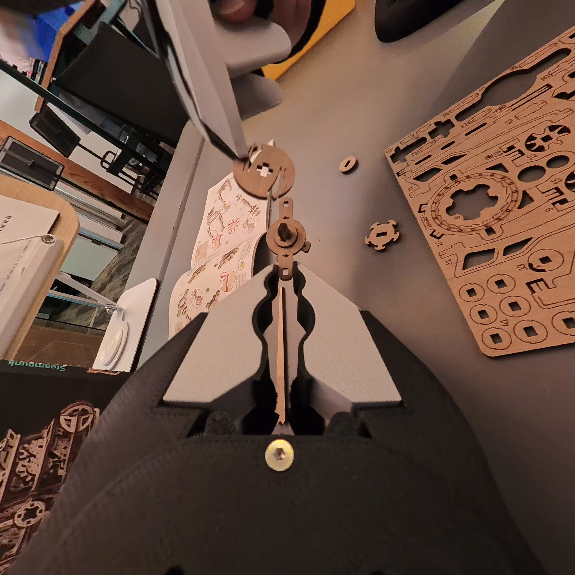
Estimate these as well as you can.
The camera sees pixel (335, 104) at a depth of 265 mm.
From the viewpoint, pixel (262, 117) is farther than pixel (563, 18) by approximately 232 mm.
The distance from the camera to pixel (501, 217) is 127 mm.
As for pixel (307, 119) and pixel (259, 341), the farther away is pixel (307, 119).
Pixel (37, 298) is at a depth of 280 mm.
